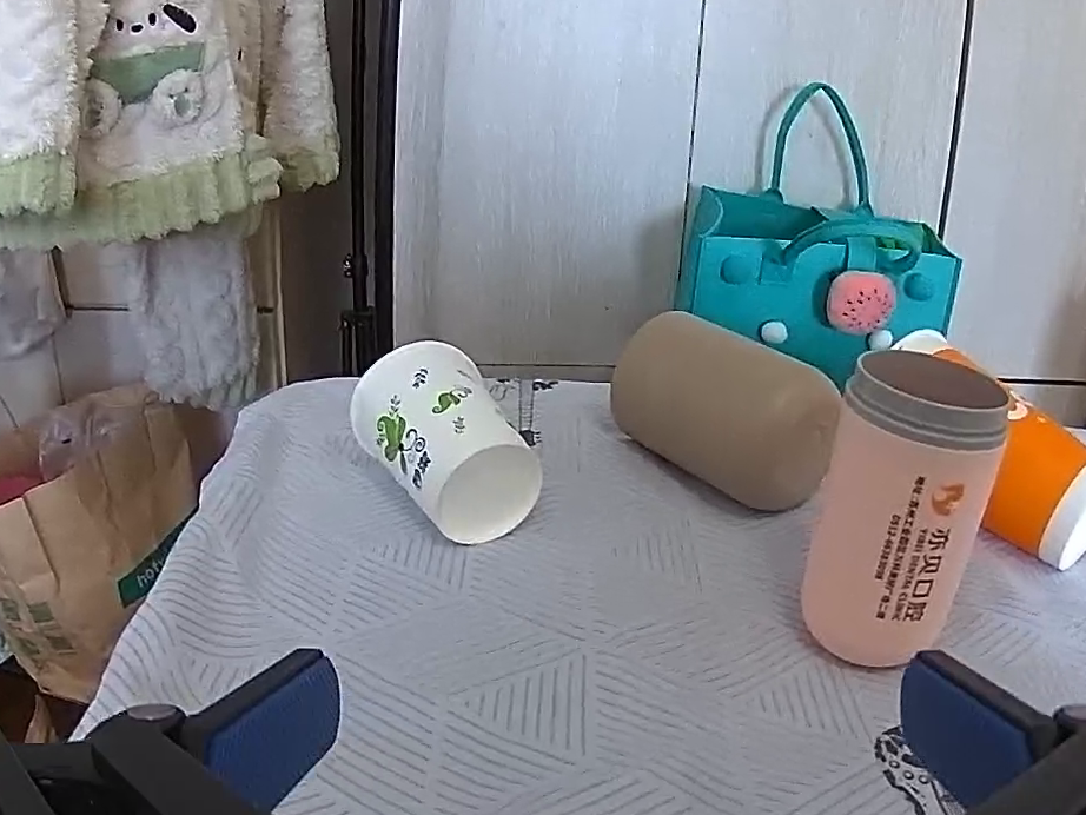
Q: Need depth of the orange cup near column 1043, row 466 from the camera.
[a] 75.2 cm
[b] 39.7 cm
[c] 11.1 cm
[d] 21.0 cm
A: b
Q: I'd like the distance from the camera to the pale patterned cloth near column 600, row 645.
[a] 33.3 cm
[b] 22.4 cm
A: a
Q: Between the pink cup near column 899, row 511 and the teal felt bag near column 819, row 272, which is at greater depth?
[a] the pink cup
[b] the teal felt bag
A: b
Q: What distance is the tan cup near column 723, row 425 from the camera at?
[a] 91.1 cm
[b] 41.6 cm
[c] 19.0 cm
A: b
